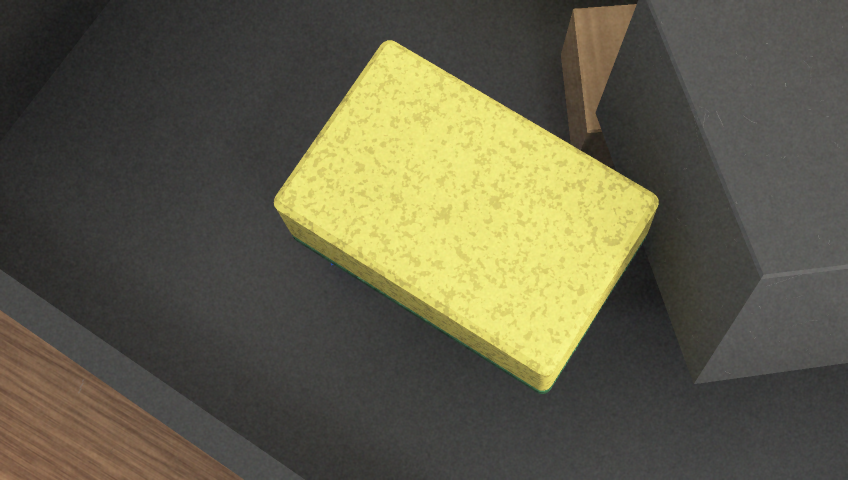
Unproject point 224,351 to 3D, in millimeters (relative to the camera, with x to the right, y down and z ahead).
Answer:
(-70, 39, 477)

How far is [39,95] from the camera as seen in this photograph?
1.638ft

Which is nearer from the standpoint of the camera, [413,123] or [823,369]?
[413,123]

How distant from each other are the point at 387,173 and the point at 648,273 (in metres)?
0.14

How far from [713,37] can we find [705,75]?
0.051ft

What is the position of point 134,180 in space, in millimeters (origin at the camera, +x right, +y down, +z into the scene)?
(-105, -21, 492)

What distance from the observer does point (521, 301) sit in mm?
373

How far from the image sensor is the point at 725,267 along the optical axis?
1.193ft

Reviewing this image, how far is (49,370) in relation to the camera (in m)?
0.48

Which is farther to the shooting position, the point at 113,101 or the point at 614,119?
the point at 113,101

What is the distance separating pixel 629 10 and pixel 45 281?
225 mm

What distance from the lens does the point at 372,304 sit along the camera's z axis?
1.579 feet

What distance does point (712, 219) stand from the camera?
0.37 meters

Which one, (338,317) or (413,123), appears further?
(338,317)

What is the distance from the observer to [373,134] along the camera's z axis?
0.39 metres

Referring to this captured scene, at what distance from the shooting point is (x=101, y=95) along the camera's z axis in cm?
49.9

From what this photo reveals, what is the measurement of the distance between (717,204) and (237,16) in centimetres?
21.8
